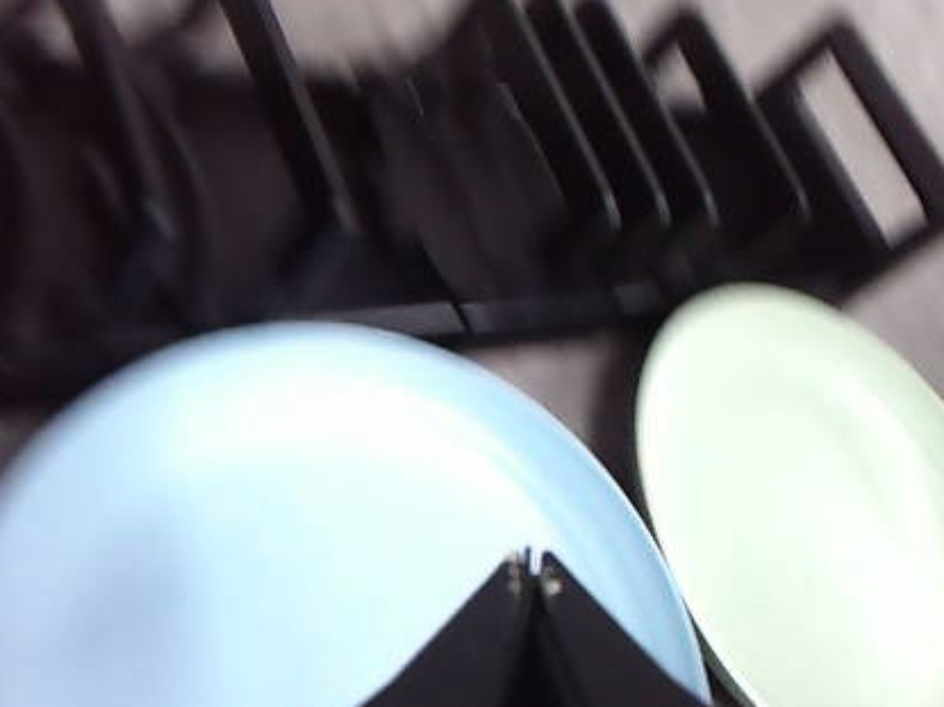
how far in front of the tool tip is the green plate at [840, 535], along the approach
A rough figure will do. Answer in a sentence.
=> Measured along the approach axis, the fingertips are short of the green plate at [840, 535] by 25 centimetres.
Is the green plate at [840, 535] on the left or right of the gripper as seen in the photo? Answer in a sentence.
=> Compared with the jaws, the green plate at [840, 535] is off to the right.
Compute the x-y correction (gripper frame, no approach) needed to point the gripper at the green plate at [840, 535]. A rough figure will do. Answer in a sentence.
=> To line the gripper up with the green plate at [840, 535] in its own frame, it should move 12 centimetres right and 13 centimetres down.
